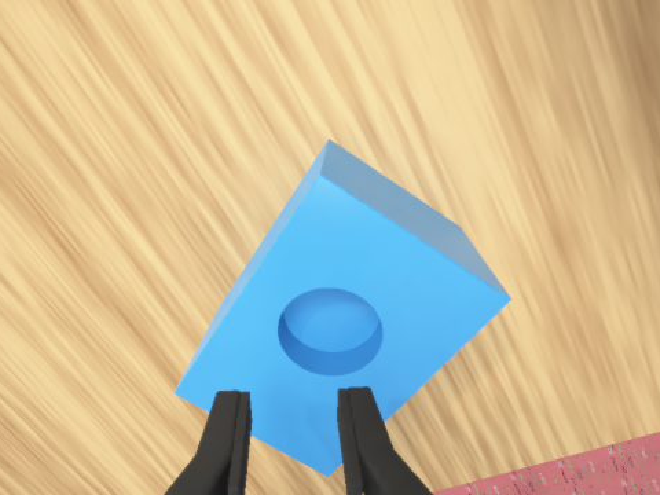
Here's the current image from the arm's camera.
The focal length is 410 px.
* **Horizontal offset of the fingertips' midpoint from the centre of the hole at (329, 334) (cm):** 1
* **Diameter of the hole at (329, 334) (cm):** 4
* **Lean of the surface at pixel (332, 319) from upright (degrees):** 90
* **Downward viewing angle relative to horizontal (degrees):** 67
